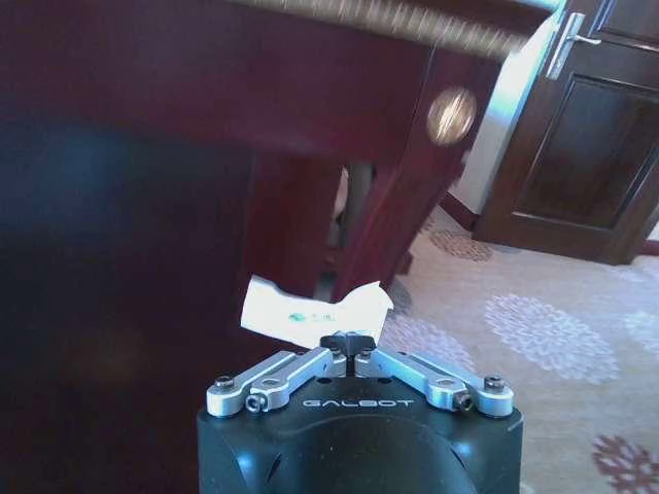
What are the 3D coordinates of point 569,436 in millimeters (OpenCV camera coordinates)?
(614, 472, 999)

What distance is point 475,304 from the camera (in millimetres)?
1460

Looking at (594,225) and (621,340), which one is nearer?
(621,340)

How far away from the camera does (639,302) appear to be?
170.8 cm

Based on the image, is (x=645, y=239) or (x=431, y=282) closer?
(x=431, y=282)

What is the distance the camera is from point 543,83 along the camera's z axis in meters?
1.659

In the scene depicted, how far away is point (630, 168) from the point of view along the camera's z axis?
1.802 metres

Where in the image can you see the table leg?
[396, 216]

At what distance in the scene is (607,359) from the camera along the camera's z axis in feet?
4.281

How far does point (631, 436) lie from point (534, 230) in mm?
1087

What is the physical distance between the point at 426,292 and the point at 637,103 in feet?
4.070

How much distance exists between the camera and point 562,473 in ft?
2.965

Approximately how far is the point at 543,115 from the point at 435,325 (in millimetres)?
1085

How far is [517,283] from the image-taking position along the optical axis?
5.427ft

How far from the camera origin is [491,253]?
73.32 inches

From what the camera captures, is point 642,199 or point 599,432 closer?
point 599,432

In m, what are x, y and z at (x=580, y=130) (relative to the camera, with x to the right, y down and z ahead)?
(1.107, -0.516, 1.730)

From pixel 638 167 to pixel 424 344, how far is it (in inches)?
56.08
